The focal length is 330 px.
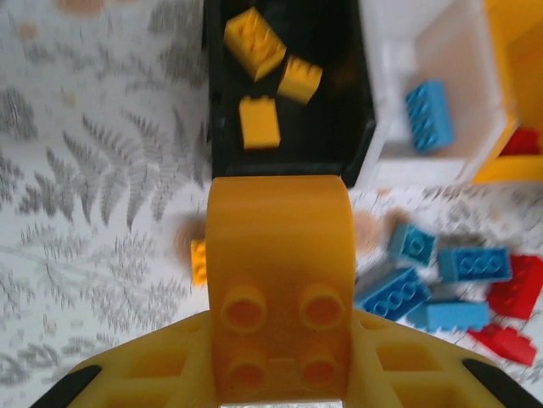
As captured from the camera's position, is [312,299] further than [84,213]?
No

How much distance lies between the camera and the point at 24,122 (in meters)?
0.260

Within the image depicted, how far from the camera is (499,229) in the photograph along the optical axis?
0.350 m

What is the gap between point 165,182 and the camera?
0.278 metres

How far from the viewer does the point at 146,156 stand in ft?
0.910

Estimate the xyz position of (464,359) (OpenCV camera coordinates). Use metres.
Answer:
(0.037, 0.030, 0.064)

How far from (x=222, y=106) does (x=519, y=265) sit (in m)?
0.320

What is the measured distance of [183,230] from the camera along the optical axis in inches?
10.82

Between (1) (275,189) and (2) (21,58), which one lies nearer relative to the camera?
(1) (275,189)

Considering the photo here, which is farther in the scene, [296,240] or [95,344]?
[95,344]

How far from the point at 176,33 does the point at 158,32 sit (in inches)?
0.64

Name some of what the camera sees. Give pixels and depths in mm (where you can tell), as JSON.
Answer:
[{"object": "black bin", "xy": [331, 127], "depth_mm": 299}, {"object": "orange-yellow brick", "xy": [199, 263]}, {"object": "white bin", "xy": [383, 161], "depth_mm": 278}]

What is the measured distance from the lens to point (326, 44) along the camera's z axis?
0.989ft

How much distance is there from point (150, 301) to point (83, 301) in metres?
0.049

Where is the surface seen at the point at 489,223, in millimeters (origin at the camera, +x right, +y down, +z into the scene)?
(229, 20, 349)

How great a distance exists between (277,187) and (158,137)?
0.233m

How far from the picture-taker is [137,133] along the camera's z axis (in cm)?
27.9

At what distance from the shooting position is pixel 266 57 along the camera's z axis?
0.295 m
